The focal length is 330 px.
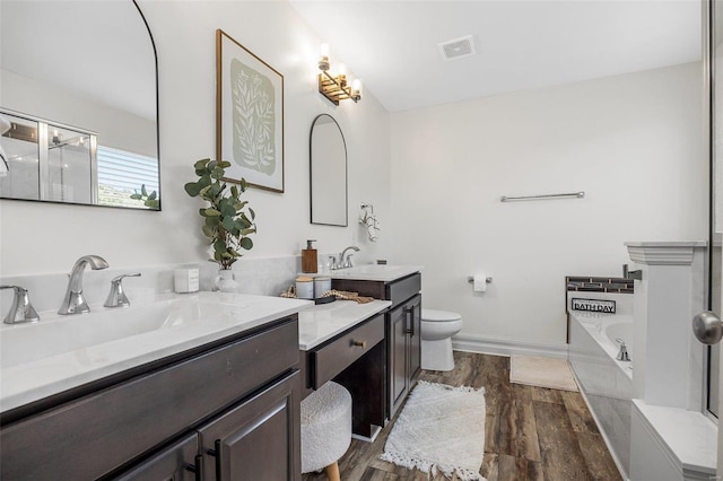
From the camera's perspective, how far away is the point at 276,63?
1.78 metres

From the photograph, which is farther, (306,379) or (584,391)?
(584,391)

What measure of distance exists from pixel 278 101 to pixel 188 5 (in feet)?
1.83

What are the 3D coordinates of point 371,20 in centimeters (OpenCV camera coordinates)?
(6, -136, 204)

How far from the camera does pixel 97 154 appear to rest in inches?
39.4

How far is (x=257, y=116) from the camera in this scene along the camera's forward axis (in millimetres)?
1610

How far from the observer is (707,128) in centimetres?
114

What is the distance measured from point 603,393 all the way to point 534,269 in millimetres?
1308

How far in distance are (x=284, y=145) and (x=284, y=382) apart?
1.30 m

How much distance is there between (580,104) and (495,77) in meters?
0.78

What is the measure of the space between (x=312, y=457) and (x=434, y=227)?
94.1 inches

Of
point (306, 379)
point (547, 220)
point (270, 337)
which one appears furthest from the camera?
point (547, 220)

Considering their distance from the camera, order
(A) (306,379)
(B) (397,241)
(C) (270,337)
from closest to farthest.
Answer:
1. (C) (270,337)
2. (A) (306,379)
3. (B) (397,241)

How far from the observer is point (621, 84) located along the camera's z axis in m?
2.66

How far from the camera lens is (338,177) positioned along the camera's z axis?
2.41m

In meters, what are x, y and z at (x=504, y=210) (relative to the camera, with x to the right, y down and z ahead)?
(1.32, -0.28, 3.02)

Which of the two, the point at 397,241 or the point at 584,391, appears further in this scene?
the point at 397,241

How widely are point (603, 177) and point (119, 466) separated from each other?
11.0 ft

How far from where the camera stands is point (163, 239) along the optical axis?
46.5 inches

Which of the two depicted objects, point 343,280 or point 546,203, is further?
point 546,203

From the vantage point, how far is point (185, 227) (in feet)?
4.16

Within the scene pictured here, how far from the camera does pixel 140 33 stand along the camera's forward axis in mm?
1118

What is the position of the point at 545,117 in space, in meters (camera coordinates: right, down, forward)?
(1.62, -1.08, 2.89)
